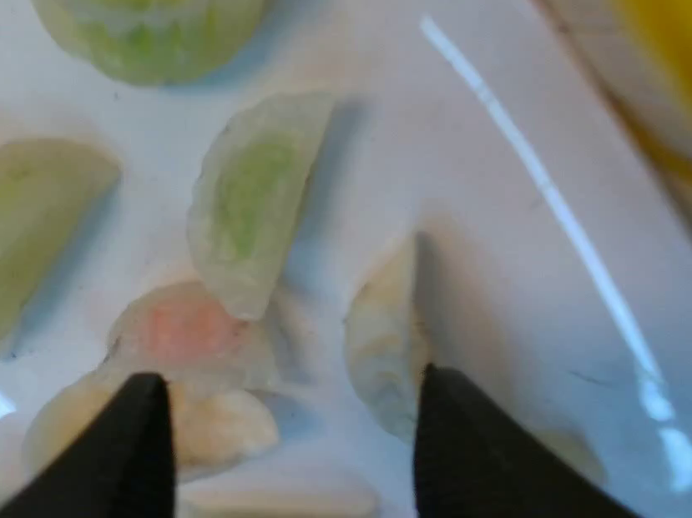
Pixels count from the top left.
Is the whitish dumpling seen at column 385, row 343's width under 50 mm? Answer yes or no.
yes
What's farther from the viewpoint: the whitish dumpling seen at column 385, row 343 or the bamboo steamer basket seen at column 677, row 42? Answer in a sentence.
Checking the whitish dumpling seen at column 385, row 343 against the bamboo steamer basket seen at column 677, row 42, the farther from the camera turns out to be the whitish dumpling.
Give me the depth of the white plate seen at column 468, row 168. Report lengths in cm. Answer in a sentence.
From the lens, the white plate seen at column 468, row 168 is about 17.3 cm away.
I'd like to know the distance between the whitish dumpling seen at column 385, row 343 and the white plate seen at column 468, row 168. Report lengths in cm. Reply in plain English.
Straight-line distance, the whitish dumpling seen at column 385, row 343 to the white plate seen at column 468, row 168: 4.5 cm.
